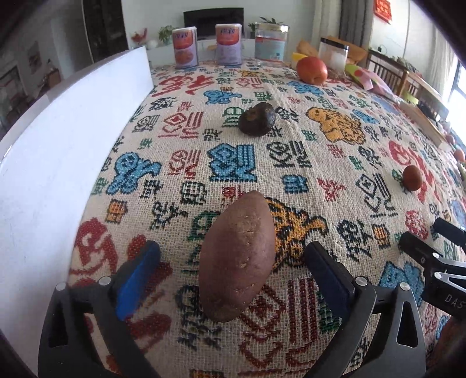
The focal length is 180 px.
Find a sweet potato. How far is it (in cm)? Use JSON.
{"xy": [237, 256], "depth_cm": 7.8}
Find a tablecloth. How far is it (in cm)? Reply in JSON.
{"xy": [291, 163], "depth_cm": 16.0}
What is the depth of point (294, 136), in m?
0.183
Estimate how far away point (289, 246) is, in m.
0.114
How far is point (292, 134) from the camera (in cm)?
18.5
